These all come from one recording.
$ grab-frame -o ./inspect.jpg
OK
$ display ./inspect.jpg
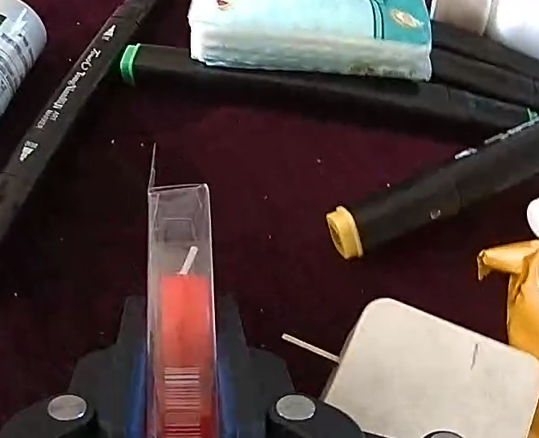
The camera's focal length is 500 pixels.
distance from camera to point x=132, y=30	16.1 centimetres
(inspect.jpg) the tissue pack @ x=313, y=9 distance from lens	13.6 centimetres
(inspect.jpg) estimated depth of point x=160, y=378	9.2 centimetres
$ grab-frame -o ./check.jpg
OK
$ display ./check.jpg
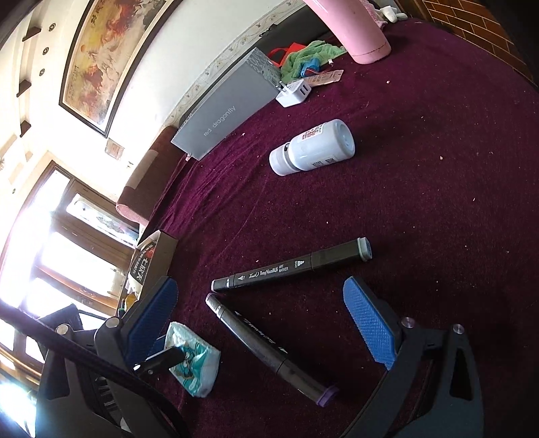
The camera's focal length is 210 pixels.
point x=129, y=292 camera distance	34.7 centimetres
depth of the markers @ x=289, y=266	13.4 centimetres
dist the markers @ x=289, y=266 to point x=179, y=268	21.7 centimetres
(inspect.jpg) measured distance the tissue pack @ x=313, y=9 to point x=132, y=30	6.7 centimetres
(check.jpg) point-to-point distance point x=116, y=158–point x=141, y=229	102.6 centimetres
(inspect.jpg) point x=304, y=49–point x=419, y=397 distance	9.9 centimetres
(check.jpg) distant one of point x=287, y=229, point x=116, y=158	point x=116, y=158
